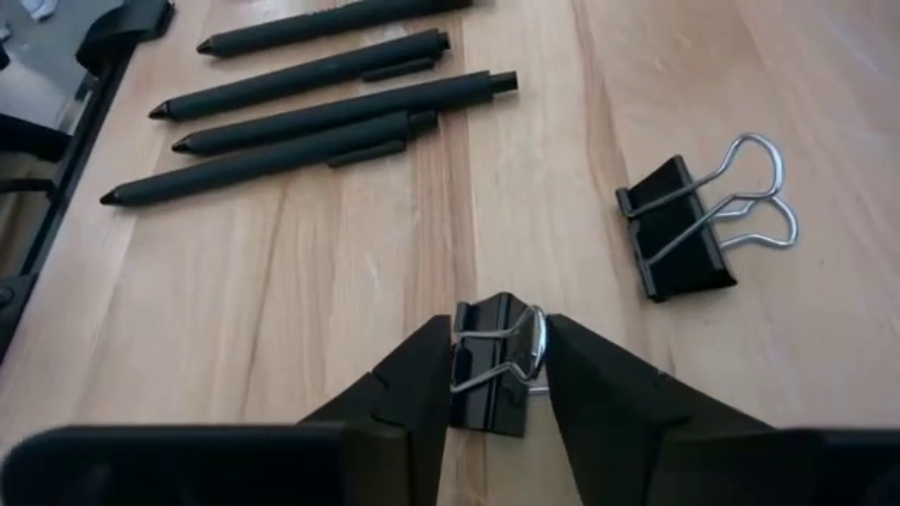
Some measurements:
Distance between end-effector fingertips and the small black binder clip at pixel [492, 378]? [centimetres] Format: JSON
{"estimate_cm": 1.1}

